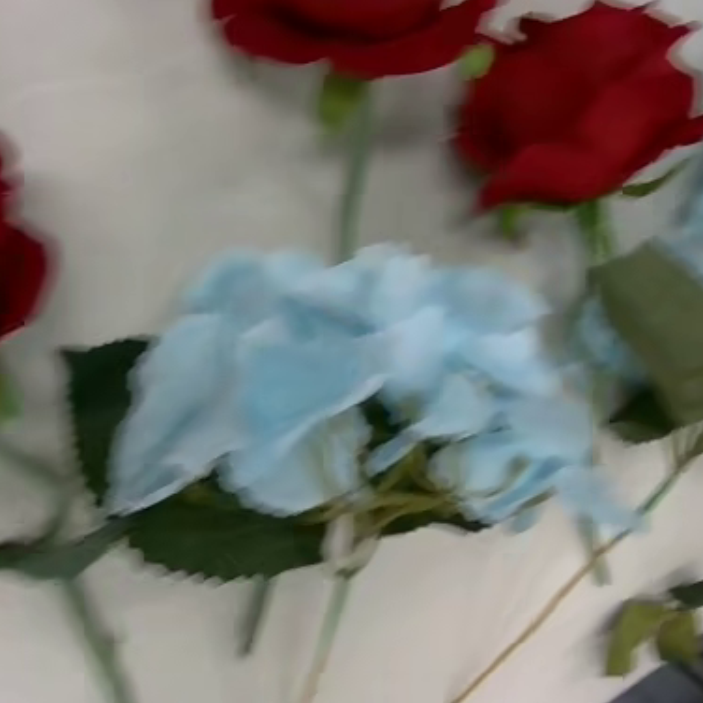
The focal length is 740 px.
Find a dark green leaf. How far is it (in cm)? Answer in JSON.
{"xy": [698, 356], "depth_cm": 25.2}
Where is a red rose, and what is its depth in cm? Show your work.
Pixel: (588, 103)
Opposite edges: (455, 140), (684, 70)
Size in pixels = √((684 − 455)² + (140 − 70)²) = 239 px
Actual size ≈ 7.9 cm
Distance from the camera = focal length × actual size ÷ size in pixels = 740 × 7.9 ÷ 239 = 24.5 cm
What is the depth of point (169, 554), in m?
0.238
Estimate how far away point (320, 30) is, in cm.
21.0
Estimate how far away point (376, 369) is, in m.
0.207
